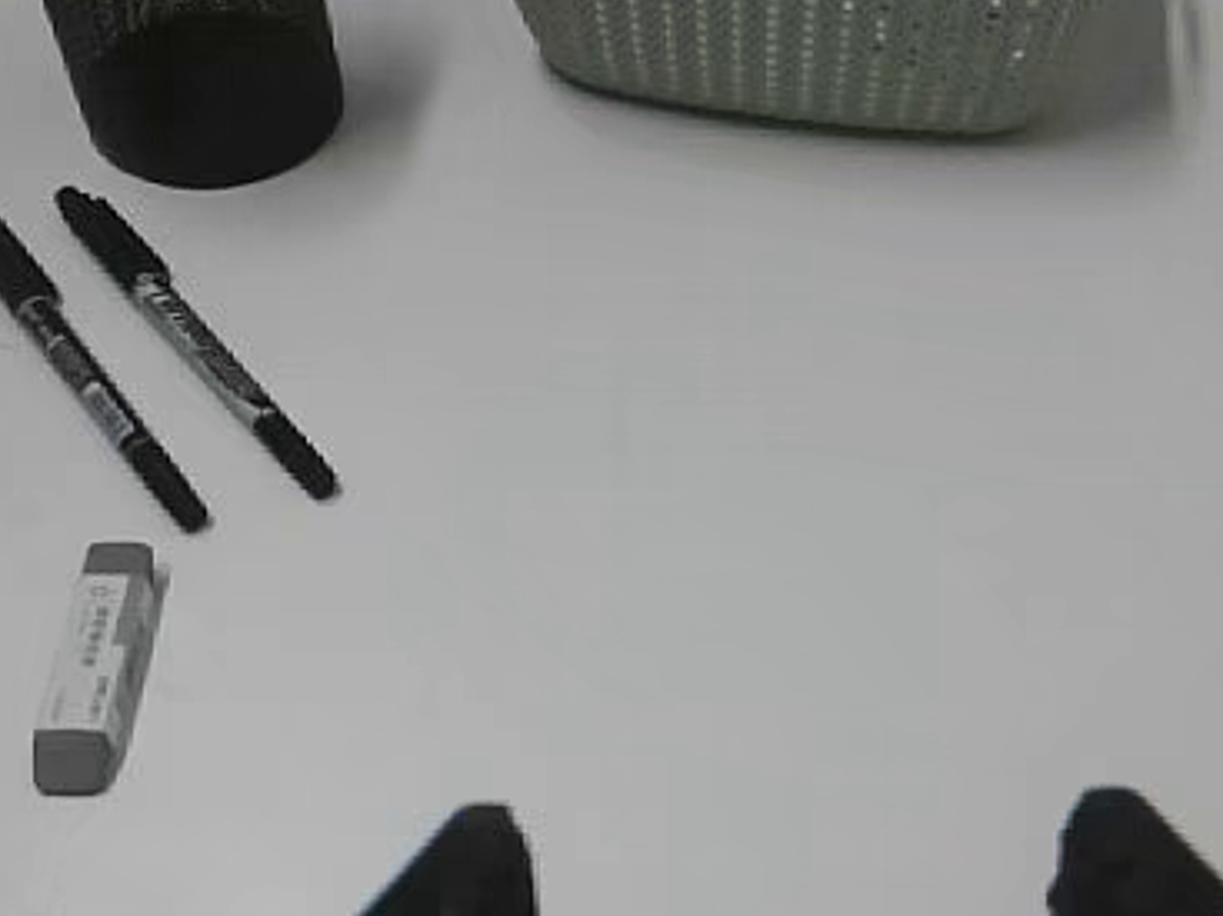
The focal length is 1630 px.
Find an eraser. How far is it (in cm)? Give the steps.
Pixel: (91, 701)
Edge pixels: (67, 795), (130, 543)
Apparent size = sqrt((130 - 67)^2 + (795 - 543)^2) = 260 px
True size ≈ 6.3 cm
Depth = focal length * true size / apparent size = 1630 * 6.3 / 260 = 39.5 cm
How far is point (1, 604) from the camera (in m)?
0.39
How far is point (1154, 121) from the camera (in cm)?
52.3
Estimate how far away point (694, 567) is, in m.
0.41
